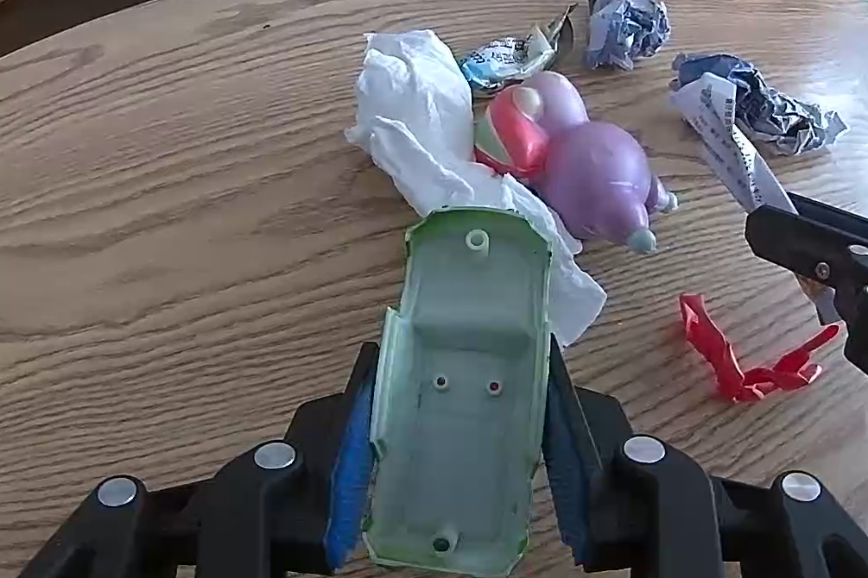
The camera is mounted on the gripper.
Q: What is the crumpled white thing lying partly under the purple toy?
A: It looks like a crumpled tissue or paper towel.
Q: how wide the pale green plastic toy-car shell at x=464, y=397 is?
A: Approximately 3.3 centimeters.
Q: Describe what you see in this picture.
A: A gripper holds a pale green plastic shell over a wooden table scattered with a purple toy, a white tissue, crumpled wrappers and a red scrap, while another black gripper at the right holds a strip of printed paper.
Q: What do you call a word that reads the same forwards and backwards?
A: A palindrome
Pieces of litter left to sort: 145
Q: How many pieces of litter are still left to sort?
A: There are 145 pieces of litter left to sort.
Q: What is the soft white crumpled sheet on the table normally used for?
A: Wiping or cleaning up
